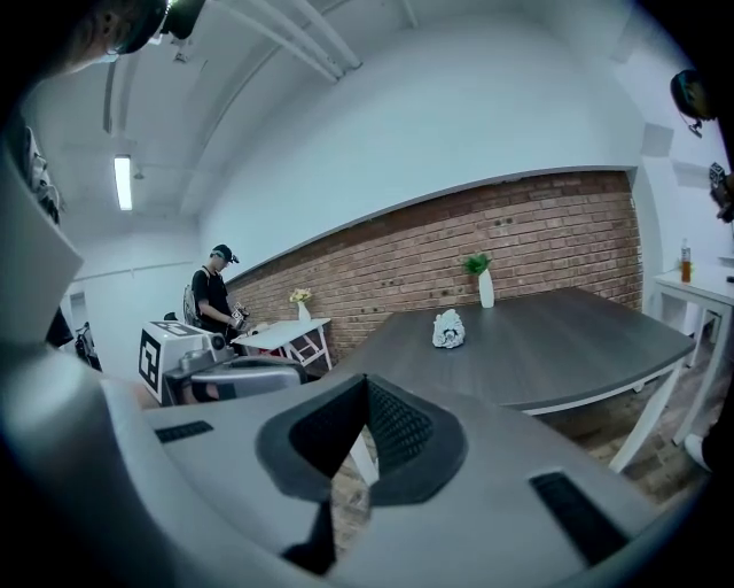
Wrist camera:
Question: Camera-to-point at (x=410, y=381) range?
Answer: That's 0.459 m.

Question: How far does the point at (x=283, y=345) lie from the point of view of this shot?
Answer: About 1.050 m.

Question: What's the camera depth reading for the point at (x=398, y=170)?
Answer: I'd estimate 0.904 m.

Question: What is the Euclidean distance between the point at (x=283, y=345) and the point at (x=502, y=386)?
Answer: About 1.147 m apart.

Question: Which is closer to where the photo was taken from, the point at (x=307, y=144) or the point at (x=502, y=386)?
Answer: Looks like the point at (x=502, y=386).

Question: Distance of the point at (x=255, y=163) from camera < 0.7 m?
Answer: No

